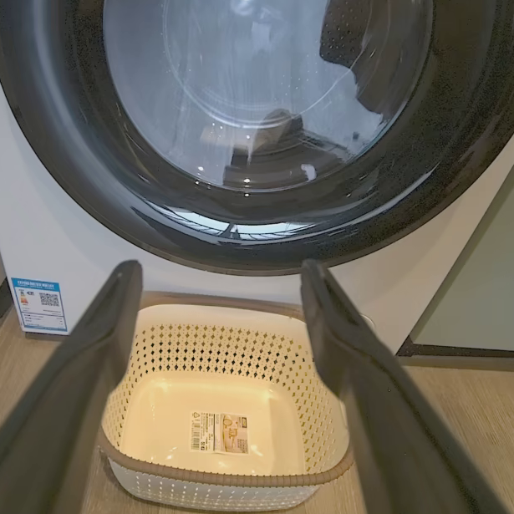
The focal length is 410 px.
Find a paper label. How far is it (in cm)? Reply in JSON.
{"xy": [219, 428], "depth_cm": 55.0}
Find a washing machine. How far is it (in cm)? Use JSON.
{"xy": [256, 89], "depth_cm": 40.2}
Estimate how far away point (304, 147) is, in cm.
42.9
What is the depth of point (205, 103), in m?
0.413
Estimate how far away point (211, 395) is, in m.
0.588
